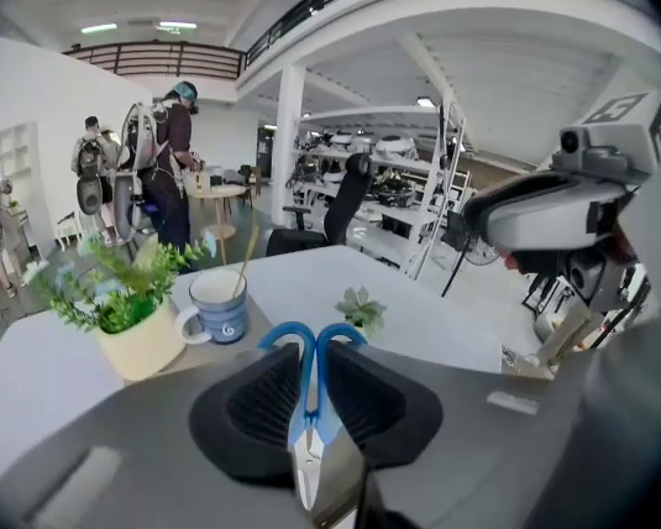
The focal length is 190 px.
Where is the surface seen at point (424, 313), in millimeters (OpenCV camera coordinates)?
(238, 125, 448)

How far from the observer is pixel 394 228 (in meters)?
2.330

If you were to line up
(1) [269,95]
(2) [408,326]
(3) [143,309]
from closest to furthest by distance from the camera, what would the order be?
1. (3) [143,309]
2. (2) [408,326]
3. (1) [269,95]

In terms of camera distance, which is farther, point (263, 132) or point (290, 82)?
point (263, 132)

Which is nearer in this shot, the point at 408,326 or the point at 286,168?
the point at 408,326

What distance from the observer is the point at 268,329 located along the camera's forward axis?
28.4 cm

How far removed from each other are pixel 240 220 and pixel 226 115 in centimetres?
368.3

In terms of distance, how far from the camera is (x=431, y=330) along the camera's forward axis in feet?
1.305

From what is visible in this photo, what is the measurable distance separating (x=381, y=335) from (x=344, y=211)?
3.325ft

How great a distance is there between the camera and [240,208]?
347.6 centimetres

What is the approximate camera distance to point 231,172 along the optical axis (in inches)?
121.69

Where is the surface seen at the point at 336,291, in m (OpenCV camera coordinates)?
(0.016, 0.068, 0.478)

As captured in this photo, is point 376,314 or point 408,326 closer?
point 376,314

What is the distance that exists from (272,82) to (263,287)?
367.1cm

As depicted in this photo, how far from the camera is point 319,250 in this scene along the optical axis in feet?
2.213

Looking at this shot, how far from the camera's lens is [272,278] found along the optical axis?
0.480m

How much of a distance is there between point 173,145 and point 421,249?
227.2cm

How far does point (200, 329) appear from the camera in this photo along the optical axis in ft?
0.770

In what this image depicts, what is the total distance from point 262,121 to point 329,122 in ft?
12.759

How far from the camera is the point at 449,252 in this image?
142.48 inches

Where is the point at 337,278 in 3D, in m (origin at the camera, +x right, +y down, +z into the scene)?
(0.021, 0.041, 0.530)

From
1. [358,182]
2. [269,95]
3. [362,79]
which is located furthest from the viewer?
[269,95]

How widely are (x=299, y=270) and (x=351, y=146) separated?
1632 millimetres
